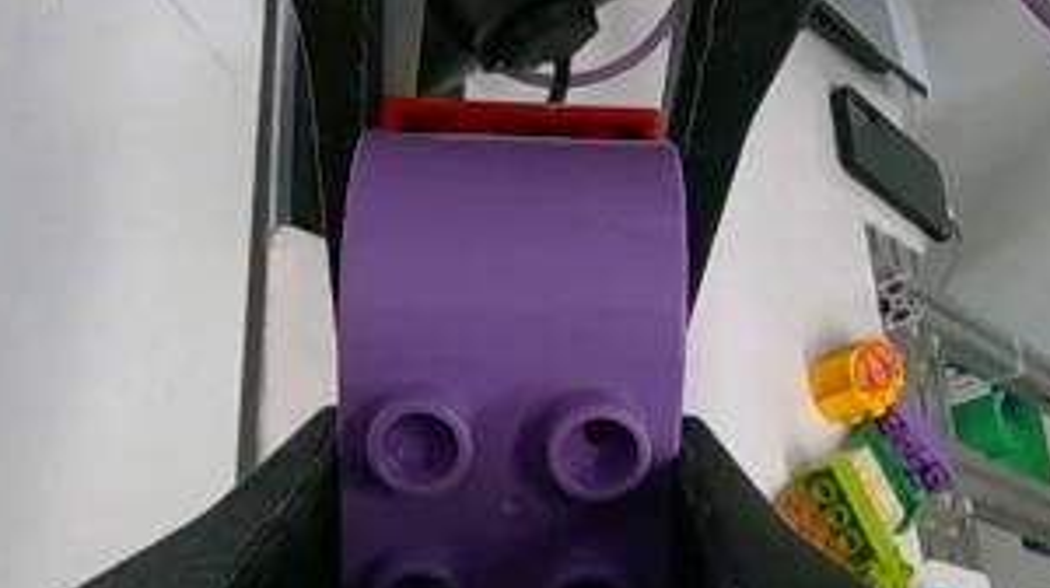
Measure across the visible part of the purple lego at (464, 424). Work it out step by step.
Actual size ≈ 3.0 cm
Endpoints: (341, 422), (681, 428)
Size in the image = sqrt((681 - 341)^2 + (428 - 422)^2) = 340 px
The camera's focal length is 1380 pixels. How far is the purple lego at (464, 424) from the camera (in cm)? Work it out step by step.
Depth = focal length * actual size / size in the image = 1380 * 3.0 / 340 = 12.2 cm
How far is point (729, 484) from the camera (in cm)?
12.2
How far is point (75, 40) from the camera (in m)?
0.495
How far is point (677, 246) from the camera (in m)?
0.122
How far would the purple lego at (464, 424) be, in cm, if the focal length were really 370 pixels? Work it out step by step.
Depth = focal length * actual size / size in the image = 370 * 3.0 / 340 = 3.3 cm
